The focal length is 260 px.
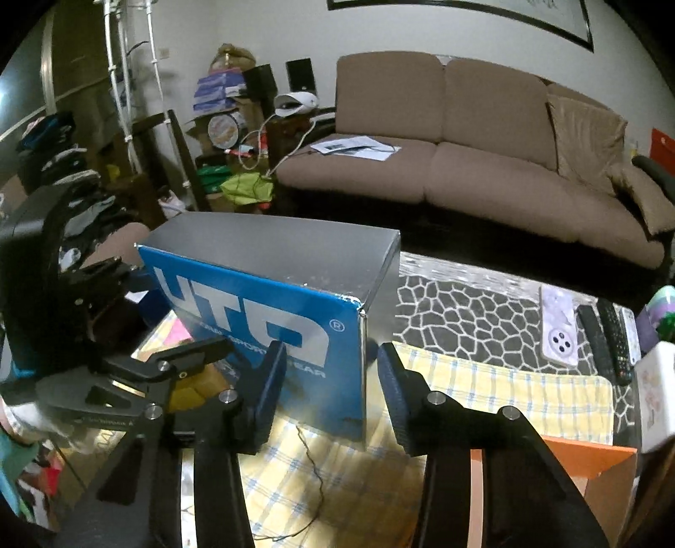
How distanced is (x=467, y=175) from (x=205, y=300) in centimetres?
88.5

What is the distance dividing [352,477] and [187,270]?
24.0 cm

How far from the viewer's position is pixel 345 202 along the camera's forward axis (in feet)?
3.021

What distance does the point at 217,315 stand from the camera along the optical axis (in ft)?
0.482

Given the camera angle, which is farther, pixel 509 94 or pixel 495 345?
pixel 509 94

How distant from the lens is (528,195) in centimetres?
65.6

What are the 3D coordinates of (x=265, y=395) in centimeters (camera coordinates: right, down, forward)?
(-2.4, 4.2, 8.5)

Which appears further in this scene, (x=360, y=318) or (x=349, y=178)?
(x=349, y=178)

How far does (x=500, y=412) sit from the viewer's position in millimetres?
70

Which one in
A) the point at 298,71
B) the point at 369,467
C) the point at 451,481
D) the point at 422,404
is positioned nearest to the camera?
the point at 451,481

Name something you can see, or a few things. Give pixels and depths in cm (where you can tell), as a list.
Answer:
- grey patterned cloth (464,308): 34.8 cm
- orange box (590,460)
- phone case (559,333)

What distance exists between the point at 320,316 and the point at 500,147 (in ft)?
4.497

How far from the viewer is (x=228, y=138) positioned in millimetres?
1248

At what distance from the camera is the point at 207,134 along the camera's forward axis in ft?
4.144

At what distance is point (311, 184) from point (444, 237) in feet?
1.699

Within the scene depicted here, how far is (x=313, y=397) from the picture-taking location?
0.161 meters

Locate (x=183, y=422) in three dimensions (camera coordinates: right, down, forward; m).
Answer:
(-0.050, 0.048, 0.068)

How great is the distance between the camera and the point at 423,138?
1.109 m
